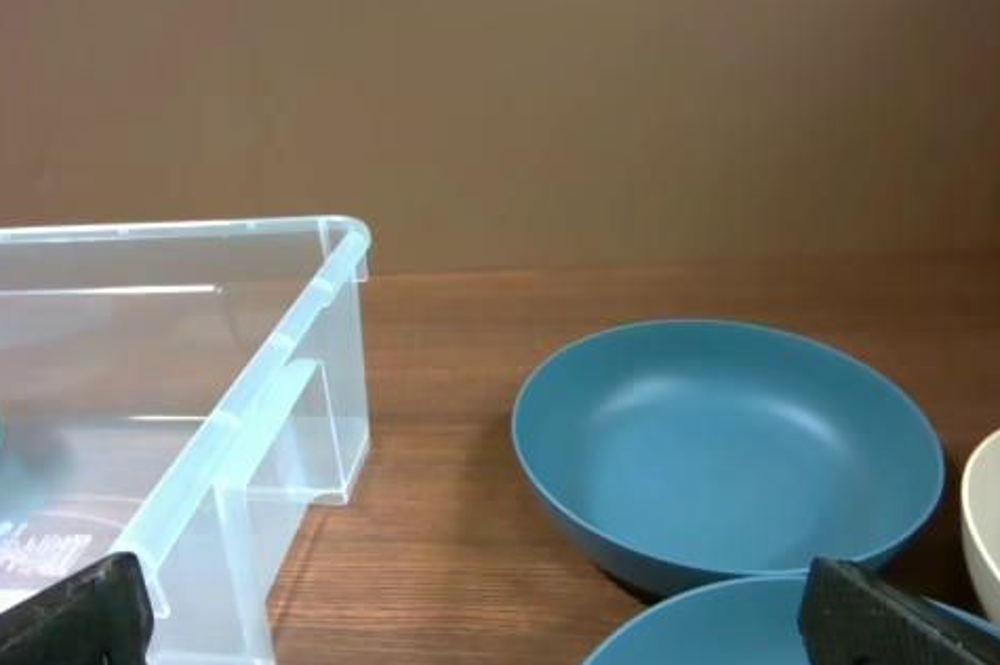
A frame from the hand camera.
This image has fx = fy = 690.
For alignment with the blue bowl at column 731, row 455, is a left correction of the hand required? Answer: no
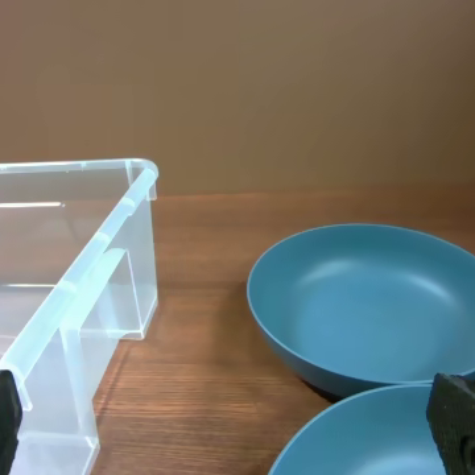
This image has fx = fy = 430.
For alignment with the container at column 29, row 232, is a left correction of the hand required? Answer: yes
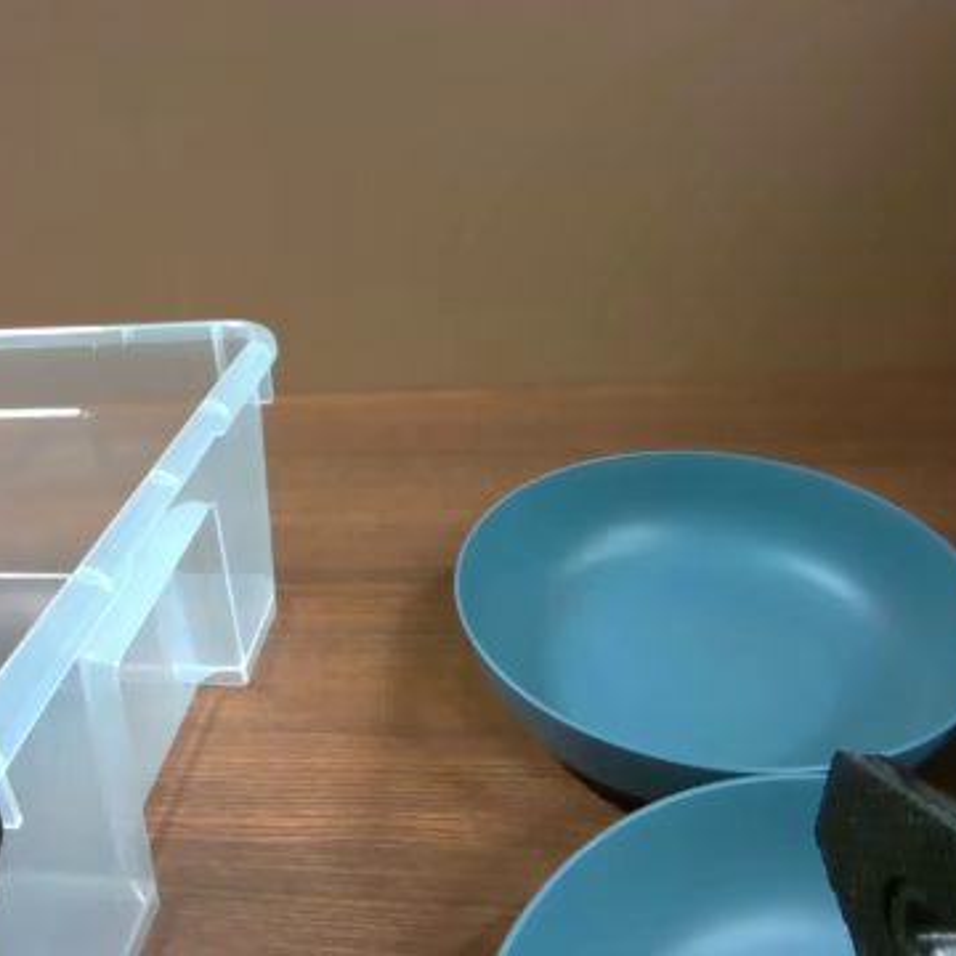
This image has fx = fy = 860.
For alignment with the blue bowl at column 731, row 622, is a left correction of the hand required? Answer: no
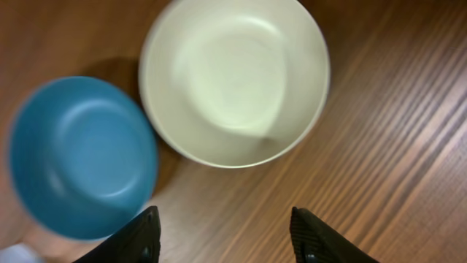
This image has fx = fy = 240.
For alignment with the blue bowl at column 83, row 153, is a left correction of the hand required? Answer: yes
